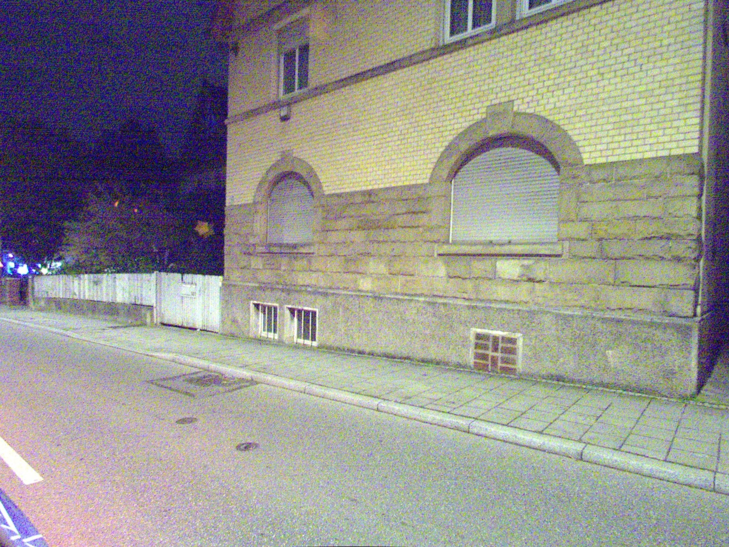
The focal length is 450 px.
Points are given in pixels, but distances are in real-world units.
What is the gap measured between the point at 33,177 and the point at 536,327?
101 ft

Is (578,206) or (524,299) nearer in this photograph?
(578,206)

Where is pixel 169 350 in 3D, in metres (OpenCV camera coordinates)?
(-3.86, 1.48, 8.92)

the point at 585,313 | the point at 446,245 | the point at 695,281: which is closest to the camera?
the point at 695,281

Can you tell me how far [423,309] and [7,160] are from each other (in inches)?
1268

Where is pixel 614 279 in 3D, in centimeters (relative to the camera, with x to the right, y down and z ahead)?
(300, 7, 551)

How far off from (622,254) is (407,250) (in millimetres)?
3107

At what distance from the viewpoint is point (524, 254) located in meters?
6.24

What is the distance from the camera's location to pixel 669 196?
16.8 ft

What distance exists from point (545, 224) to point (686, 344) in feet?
7.01

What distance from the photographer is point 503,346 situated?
6.34 m

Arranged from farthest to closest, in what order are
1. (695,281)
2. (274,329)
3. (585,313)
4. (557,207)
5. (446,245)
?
(274,329)
(446,245)
(557,207)
(585,313)
(695,281)

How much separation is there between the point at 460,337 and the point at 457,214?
1.86 m

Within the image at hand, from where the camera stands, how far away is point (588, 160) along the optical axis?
5711 mm

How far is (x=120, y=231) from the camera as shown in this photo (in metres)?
16.4

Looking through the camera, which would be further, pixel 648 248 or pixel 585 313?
pixel 585 313

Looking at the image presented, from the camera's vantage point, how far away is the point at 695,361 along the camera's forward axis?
4.92 m

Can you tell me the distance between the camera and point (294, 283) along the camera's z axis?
922cm

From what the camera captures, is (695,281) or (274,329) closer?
(695,281)

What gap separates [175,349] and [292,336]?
231 cm

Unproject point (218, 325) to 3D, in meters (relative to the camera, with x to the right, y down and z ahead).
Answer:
(-3.58, 1.25, 11.11)

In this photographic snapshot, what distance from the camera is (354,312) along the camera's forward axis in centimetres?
816

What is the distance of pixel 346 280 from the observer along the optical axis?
8.32 m
